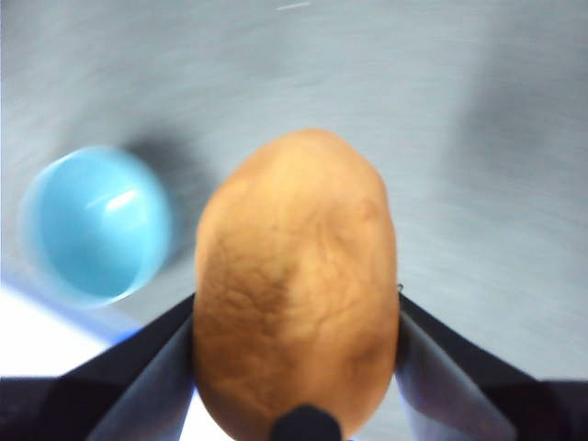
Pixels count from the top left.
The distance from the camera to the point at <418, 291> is 318 mm.
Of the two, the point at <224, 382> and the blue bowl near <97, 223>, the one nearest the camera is the point at <224, 382>.
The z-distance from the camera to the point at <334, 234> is 91 mm.
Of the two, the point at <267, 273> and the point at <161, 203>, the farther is the point at <161, 203>.
